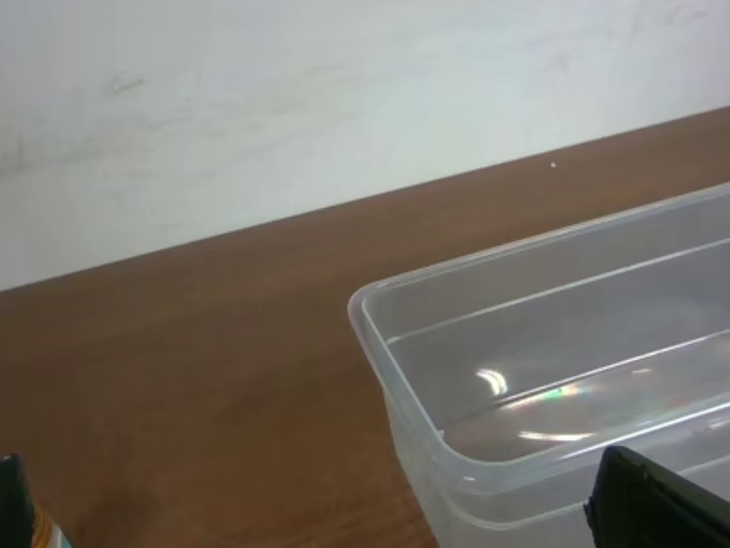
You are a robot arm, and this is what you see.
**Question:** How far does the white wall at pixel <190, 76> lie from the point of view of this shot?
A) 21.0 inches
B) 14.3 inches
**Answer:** A

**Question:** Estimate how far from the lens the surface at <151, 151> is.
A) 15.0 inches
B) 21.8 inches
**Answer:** B

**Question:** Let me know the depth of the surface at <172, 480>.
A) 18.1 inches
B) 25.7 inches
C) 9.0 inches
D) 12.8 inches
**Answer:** D

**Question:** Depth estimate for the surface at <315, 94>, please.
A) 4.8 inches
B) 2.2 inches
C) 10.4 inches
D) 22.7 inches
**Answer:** D

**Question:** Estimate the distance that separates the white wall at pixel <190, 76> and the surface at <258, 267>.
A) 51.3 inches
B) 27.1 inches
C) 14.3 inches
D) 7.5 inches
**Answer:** D

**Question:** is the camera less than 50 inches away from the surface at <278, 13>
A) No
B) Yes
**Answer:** B

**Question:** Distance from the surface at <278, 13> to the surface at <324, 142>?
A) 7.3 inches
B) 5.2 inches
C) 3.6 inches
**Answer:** B

